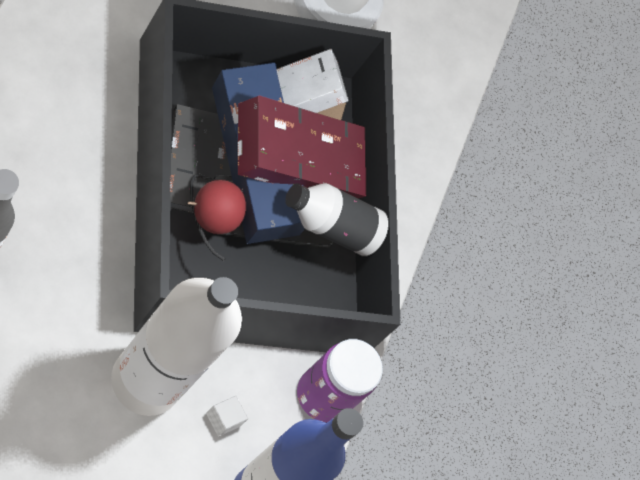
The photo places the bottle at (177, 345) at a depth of 2.19 meters.
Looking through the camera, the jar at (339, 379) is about 2.36 meters away.
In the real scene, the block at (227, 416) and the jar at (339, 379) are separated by 0.14 meters, point to point.
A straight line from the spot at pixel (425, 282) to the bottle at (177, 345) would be 1.23 meters long.
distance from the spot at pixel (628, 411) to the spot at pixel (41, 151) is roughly 1.34 meters
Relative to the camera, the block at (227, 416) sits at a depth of 2.39 meters.
